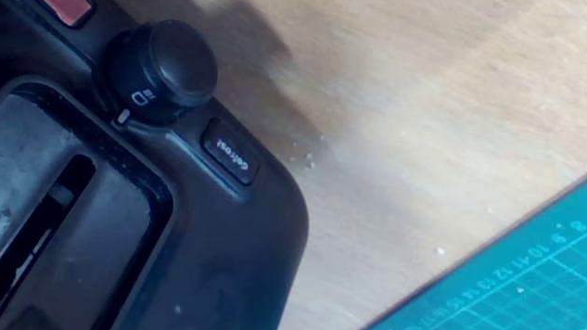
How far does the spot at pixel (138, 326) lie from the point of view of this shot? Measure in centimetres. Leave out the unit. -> 24.3
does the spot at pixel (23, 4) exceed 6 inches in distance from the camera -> Yes
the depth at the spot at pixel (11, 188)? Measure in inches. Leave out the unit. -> 8.9
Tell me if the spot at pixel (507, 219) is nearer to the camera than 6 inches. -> No
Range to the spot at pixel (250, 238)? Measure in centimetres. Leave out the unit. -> 29.2
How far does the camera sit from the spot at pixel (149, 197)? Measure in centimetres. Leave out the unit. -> 26.2
